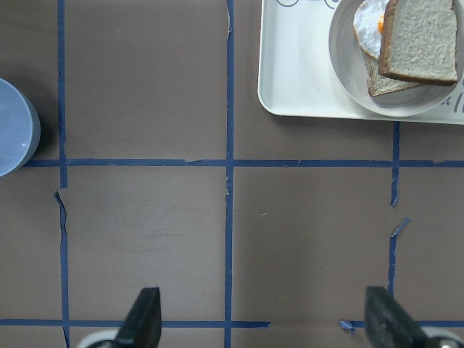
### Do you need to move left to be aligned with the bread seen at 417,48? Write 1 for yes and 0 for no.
0

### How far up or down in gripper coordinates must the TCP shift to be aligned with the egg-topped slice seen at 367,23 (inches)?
up 9.0

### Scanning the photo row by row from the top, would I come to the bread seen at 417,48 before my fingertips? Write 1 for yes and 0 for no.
1

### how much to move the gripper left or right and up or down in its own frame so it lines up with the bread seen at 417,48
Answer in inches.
right 8.9 and up 7.5

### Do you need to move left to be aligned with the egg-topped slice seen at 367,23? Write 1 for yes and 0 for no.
0

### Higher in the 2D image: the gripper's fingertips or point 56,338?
the gripper's fingertips

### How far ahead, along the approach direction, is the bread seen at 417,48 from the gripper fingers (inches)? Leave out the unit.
11.5

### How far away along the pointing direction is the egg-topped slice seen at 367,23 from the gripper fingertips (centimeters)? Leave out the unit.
31.4

